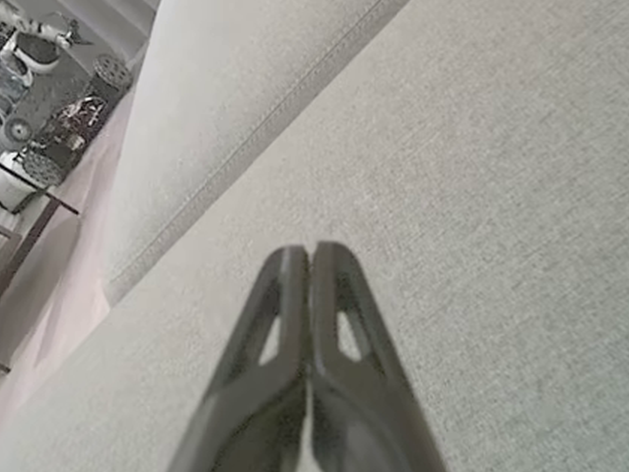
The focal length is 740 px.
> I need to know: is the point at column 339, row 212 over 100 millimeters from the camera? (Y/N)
Y
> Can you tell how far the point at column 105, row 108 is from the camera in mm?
3398 millimeters
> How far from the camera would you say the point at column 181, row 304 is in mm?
427 millimeters
